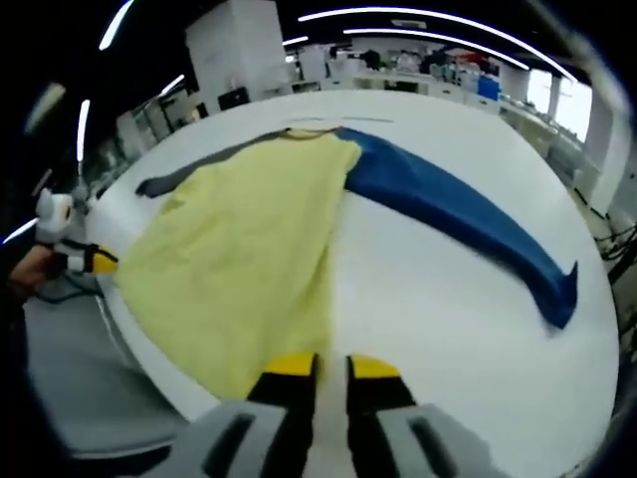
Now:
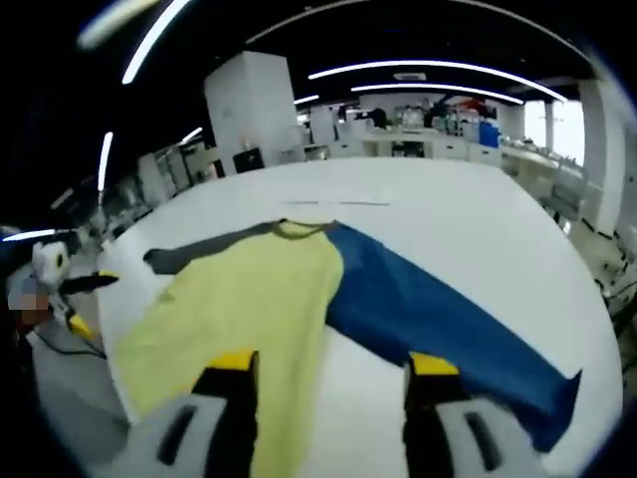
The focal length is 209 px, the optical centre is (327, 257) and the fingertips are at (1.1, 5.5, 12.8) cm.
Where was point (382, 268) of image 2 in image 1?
[394, 155]
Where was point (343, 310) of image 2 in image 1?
[362, 181]
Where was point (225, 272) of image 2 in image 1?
[235, 171]
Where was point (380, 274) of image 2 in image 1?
[393, 159]
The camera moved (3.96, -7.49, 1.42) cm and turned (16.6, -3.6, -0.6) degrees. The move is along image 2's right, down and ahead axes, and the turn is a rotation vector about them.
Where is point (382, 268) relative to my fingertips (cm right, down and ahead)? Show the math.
Same point in image 1: (394, 155)
Lens distortion: too large to triangulate
Depth ≈ 26.2 cm
Right of the camera = (x - centre x) × depth / focal length = (382 - 327) × 26.2 / 209 = 6.9 cm
Down from the camera = (y - centre y) × depth / focal length = (268 - 257) × 26.2 / 209 = 1.4 cm
Offset = (right, down, depth) - fingertips = (6.9, 1.4, 26.2) - (1.1, 5.5, 12.8) = (5.8, -4.1, 13.4) cm
Between the fingers? no
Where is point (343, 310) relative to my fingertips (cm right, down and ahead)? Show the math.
Same point in image 1: (362, 181)
Lens distortion: too large to triangulate
Depth ≈ 21.7 cm
Right of the camera ≈ 1.7 cm
Down from the camera ≈ 5.7 cm
Offset = (right, down, depth) - fingertips = (1.7, 5.7, 21.7) - (1.1, 5.5, 12.8) = (0.6, 0.2, 8.9) cm
Between the fingers? no
